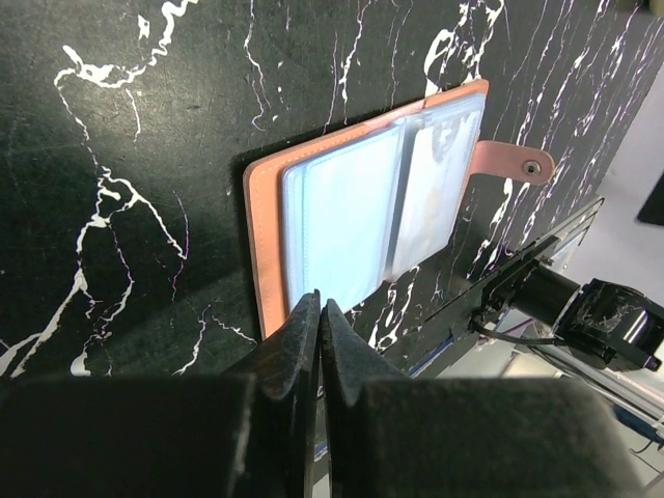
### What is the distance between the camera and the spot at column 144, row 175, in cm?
11.4

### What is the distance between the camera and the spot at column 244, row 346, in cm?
18.4

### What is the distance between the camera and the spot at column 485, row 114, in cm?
24.0

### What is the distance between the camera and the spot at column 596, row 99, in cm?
38.4

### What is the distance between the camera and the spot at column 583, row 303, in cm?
43.3

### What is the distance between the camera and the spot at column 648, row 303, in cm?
40.5

